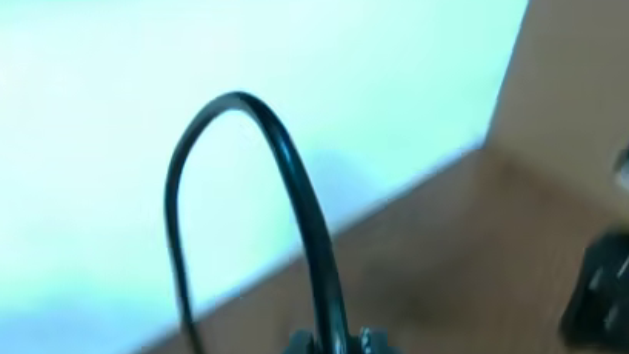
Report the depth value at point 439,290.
61.8 cm
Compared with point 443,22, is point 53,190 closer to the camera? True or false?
true
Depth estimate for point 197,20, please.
37.6 cm
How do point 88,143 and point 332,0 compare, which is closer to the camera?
point 88,143
